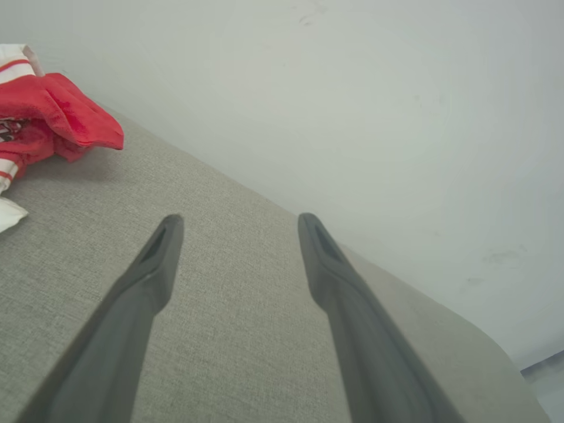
### How far is the point at (367, 369) from me, looking through this camera (cm)? Format: JSON
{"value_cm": 6.2}

### How much extra depth does the point at (104, 47) have over the point at (261, 383) (cm)? Format: JSON
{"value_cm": 29.0}

### Where along the depth axis is the point at (11, 231), counting from the camera (cm)? Format: JSON
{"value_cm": 19.0}

